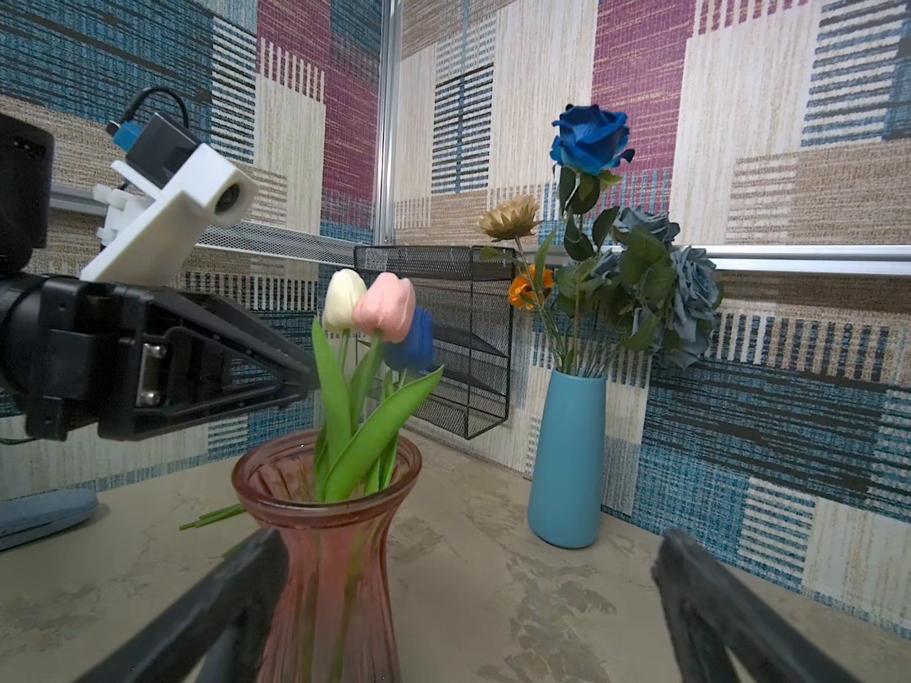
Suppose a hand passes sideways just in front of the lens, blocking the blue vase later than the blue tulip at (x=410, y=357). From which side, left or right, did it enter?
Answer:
Left
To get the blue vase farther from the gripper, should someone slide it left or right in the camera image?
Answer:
Right
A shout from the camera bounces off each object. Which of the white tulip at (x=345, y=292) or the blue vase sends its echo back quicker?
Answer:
The white tulip
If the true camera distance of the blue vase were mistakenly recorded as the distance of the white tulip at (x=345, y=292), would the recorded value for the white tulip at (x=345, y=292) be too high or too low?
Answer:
Too high
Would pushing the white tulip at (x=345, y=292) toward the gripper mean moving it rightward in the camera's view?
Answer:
Yes
